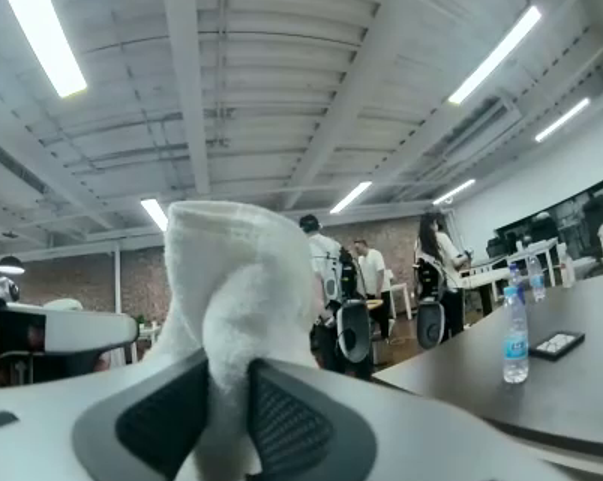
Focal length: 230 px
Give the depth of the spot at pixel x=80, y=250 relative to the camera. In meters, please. 3.064
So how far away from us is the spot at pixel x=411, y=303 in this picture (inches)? 203.7
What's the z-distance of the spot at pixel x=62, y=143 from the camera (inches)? 55.8
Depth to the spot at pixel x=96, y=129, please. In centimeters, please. 153.1
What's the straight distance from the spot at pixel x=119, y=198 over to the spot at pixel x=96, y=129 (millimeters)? 1657
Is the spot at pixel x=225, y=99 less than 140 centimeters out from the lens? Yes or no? No.
